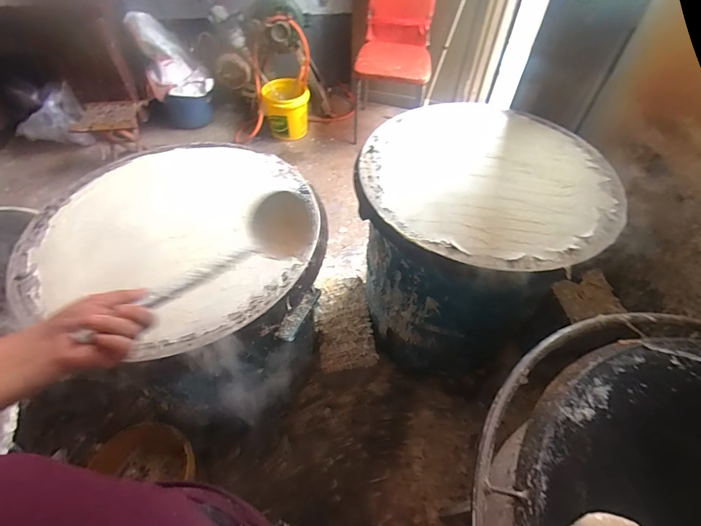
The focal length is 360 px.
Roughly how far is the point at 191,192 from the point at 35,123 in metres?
1.85

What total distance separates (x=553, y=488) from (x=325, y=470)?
87.5 centimetres

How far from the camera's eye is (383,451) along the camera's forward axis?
1.21 metres

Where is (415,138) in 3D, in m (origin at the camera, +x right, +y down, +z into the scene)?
(0.176, -0.338, 0.986)

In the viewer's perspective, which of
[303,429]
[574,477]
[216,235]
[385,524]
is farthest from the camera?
[303,429]

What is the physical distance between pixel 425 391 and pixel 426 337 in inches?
11.82

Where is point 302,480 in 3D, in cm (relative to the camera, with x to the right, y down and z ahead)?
(-15.2, 69.5, 115.8)

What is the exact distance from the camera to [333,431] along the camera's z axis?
124.9cm

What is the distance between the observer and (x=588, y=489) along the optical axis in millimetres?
470

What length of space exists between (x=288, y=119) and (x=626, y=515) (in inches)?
86.09

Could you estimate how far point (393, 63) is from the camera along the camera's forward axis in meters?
2.09

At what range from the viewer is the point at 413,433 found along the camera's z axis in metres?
1.24

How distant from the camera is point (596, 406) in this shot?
535mm

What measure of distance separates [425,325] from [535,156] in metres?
0.55

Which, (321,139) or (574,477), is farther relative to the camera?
(321,139)

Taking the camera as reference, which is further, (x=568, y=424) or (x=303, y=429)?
(x=303, y=429)

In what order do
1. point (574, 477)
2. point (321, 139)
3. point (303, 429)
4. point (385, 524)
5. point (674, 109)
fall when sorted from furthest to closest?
point (321, 139), point (303, 429), point (385, 524), point (674, 109), point (574, 477)

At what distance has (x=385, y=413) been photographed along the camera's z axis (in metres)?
1.28

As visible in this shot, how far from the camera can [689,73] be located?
2.682 feet

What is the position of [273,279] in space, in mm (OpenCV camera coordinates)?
(-153, 34, 722)

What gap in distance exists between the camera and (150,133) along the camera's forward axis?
2.42 metres

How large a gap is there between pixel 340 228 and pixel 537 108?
1.02 m

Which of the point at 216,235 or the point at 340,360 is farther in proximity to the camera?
the point at 340,360
